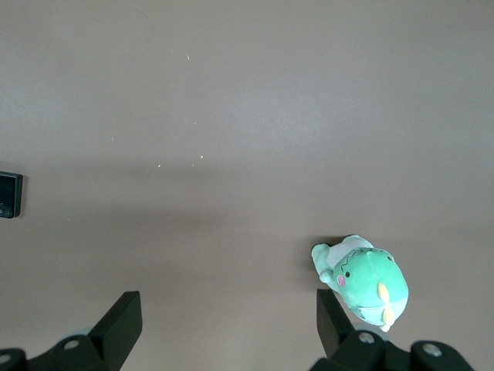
Length of the plush toy seen at 363,272 (longest side) (inches)? Leave out the unit.
6.1
I'm about to grab the plush toy seen at 363,272. How wide is it (inches)? Leave out the unit.
3.8
depth of the plush toy seen at 363,272
Give it in inches. Leave out the unit.
16.8
